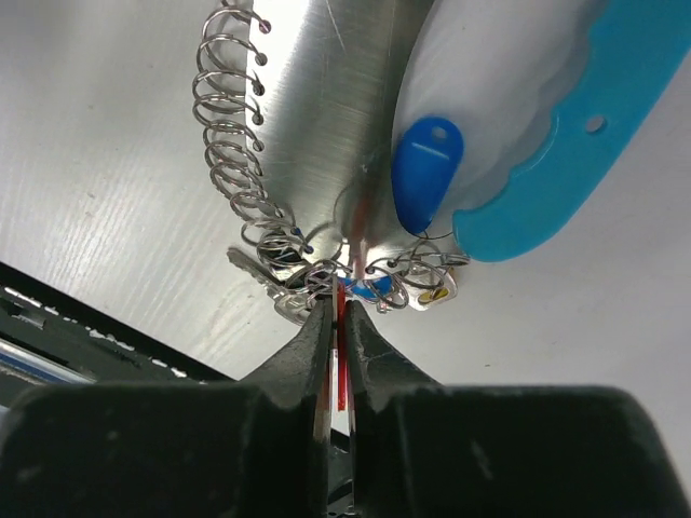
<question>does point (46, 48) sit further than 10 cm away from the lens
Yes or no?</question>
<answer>Yes</answer>
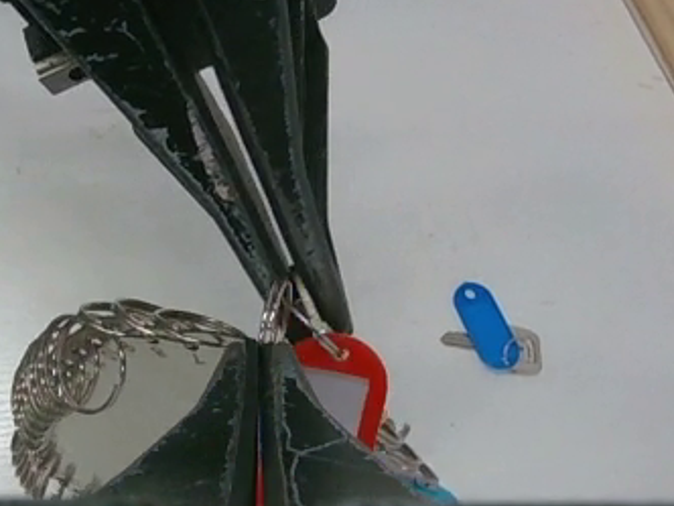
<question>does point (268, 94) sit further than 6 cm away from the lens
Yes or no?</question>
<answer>Yes</answer>
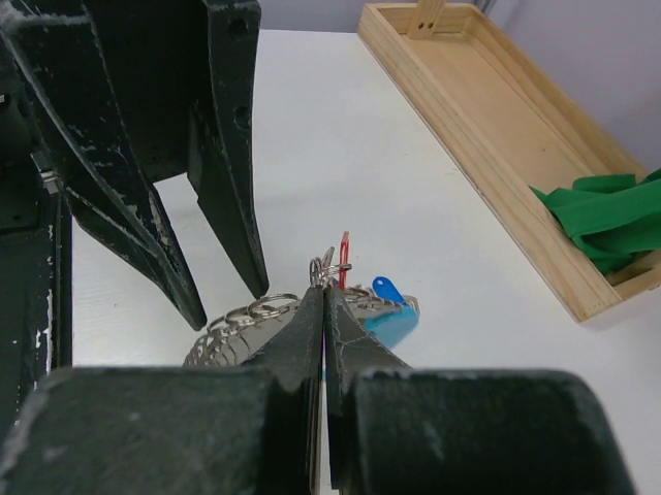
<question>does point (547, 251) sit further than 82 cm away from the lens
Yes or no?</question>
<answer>No</answer>
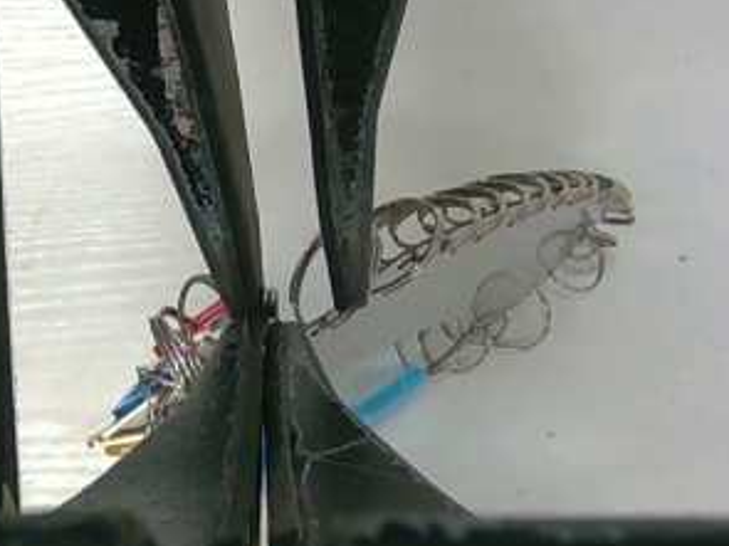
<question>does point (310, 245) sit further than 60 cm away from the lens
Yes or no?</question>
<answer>No</answer>
